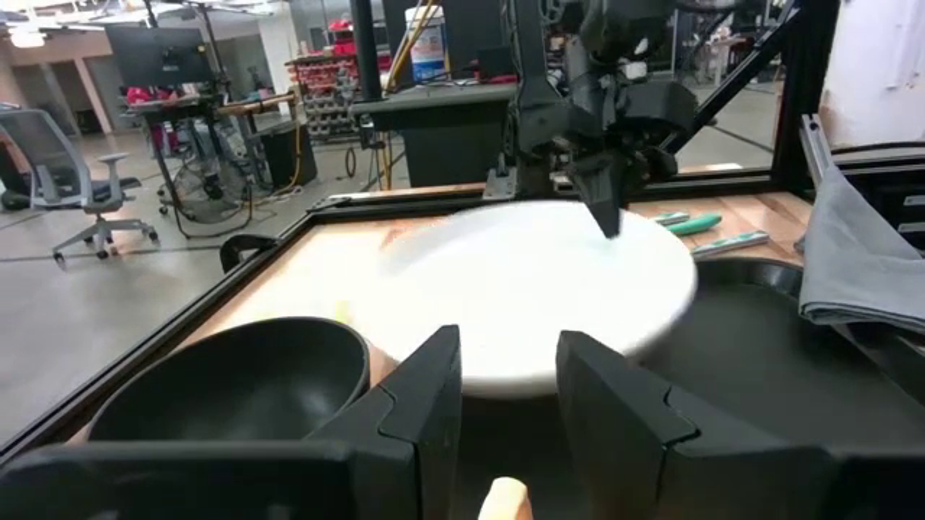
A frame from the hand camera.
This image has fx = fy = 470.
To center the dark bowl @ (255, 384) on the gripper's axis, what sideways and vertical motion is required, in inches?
left 6, down 5
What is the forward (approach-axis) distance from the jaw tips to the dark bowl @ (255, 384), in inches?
6
